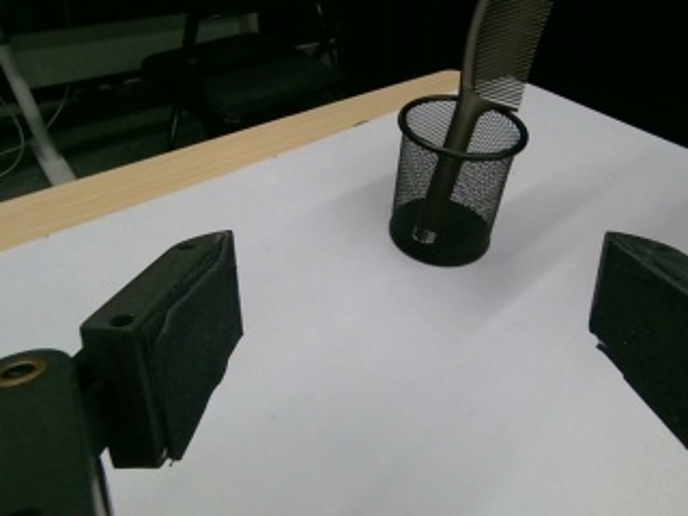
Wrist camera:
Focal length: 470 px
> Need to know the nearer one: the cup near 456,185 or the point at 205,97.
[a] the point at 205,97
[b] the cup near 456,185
b
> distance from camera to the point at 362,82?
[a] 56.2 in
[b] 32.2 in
a
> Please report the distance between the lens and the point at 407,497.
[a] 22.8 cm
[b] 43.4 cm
a
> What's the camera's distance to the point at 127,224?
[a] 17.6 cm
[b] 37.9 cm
b
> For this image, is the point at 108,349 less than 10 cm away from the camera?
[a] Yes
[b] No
a
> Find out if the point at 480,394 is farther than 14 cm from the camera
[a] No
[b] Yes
b
